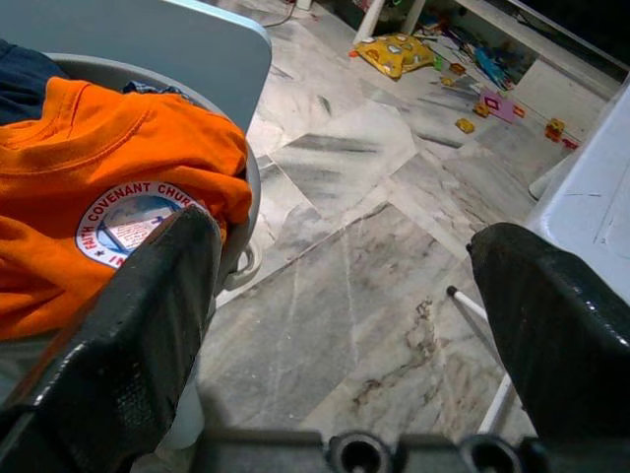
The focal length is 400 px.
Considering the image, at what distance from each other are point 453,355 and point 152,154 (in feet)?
3.06

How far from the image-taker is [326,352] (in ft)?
2.97

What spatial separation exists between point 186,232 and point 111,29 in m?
0.45

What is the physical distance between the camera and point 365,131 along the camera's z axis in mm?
1444

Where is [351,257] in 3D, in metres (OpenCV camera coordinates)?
(0.104, 0.066, 1.085)

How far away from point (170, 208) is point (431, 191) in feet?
3.90

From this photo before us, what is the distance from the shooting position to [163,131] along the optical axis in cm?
26.8

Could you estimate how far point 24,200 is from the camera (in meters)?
0.22

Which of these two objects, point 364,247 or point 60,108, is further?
point 364,247

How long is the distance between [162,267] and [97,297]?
0.036 feet

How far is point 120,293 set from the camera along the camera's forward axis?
2.47 inches

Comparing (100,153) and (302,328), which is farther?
(302,328)

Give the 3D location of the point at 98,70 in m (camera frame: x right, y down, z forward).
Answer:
(-0.220, -0.167, 0.408)

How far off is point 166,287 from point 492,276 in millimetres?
70

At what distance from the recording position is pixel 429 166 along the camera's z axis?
4.667ft

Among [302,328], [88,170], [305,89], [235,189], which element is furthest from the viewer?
[305,89]

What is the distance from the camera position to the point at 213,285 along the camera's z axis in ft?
0.32

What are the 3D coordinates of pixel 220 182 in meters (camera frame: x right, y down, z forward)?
(-0.065, -0.035, 0.277)

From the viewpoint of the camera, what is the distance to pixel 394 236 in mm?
1175

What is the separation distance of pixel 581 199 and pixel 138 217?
0.881ft

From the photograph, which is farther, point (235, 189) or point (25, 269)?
point (235, 189)

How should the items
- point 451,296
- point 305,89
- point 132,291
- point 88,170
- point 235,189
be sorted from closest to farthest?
point 132,291
point 88,170
point 235,189
point 451,296
point 305,89

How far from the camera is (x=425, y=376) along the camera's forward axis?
3.065 feet
